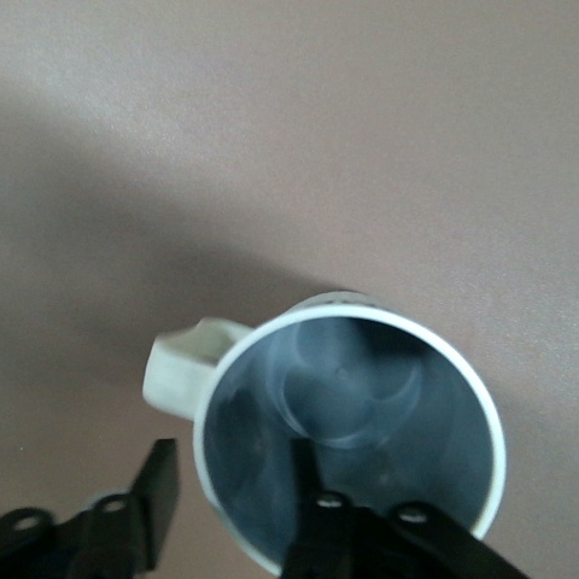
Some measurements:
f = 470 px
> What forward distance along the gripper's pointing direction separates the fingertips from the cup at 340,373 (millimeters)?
47 mm
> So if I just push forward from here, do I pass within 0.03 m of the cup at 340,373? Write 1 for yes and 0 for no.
0
